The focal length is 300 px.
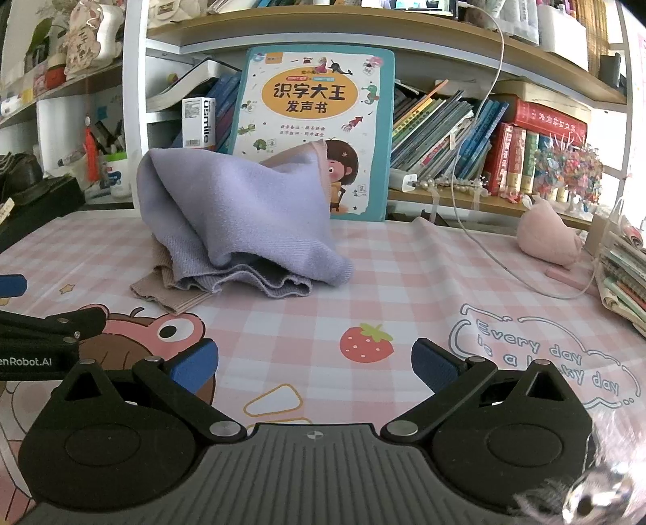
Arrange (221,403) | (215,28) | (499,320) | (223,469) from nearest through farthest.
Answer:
(223,469), (221,403), (499,320), (215,28)

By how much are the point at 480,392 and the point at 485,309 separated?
0.21 m

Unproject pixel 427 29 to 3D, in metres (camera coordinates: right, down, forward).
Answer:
(0.178, -0.372, 0.331)

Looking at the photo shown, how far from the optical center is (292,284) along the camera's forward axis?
263 millimetres

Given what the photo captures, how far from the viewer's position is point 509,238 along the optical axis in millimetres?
403

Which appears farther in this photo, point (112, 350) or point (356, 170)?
point (356, 170)

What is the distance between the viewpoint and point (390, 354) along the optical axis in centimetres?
19.8

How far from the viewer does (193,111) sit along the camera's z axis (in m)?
0.42

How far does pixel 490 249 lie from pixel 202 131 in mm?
480

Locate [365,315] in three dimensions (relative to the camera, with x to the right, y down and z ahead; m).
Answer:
(0.043, 0.037, 0.237)

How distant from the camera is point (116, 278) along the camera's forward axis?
0.27m

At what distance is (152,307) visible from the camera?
0.23m

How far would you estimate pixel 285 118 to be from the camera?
41.4cm

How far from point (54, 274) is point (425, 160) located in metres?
0.59

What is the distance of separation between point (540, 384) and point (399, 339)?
0.15 metres

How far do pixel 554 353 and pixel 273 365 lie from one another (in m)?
0.23

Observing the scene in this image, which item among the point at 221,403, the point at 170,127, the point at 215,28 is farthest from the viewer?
the point at 170,127

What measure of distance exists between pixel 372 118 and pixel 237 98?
220 mm

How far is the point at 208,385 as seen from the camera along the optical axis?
169 mm

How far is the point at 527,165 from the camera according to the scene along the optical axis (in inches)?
17.51

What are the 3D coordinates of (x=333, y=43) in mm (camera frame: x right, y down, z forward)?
(38, -406, 431)

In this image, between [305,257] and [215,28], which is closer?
[305,257]
